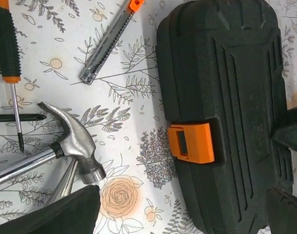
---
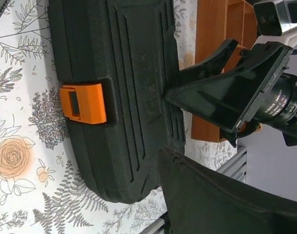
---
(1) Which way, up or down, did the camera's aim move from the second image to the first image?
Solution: up
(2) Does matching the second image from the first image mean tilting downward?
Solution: yes
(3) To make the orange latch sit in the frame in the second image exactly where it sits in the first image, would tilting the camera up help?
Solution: yes
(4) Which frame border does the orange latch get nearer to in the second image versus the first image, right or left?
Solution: left
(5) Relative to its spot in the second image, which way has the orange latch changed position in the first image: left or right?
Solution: right
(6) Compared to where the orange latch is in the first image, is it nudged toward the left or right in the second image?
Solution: left
